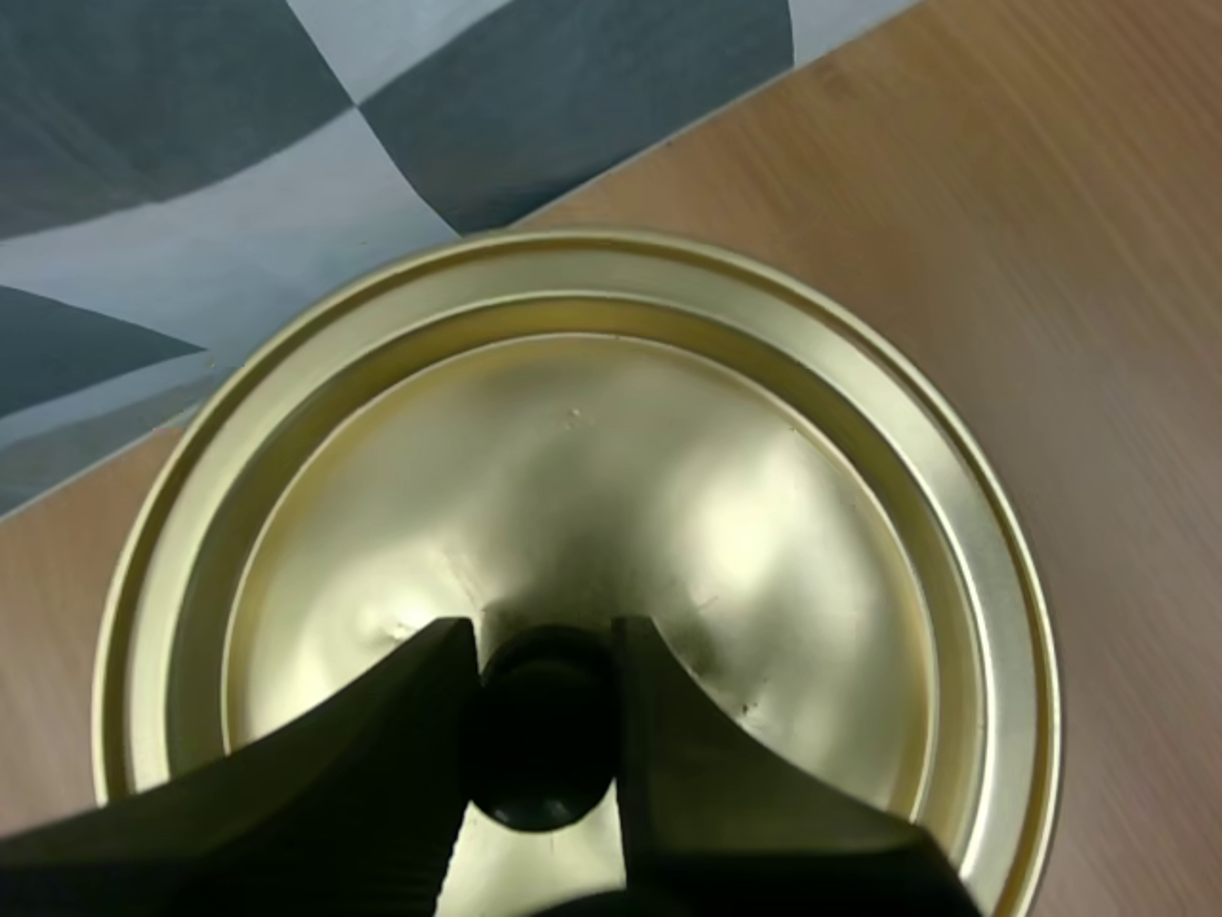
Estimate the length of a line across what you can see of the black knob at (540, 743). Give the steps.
Physical size ≈ 3.1 cm
Edge pixels: (540, 627), (540, 831)
Size in the image = 831 - 627 = 204 px
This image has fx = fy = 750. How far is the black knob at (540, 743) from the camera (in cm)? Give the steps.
Distance from the camera = focal length × physical size / size in the image = 750 × 3.1 / 204 = 11.4 cm
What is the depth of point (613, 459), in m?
0.145
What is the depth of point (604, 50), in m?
0.264
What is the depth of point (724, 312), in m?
0.135
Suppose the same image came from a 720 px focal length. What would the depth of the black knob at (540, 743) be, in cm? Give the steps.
Distance from the camera = focal length × physical size / size in the image = 720 × 3.1 / 204 = 10.9 cm
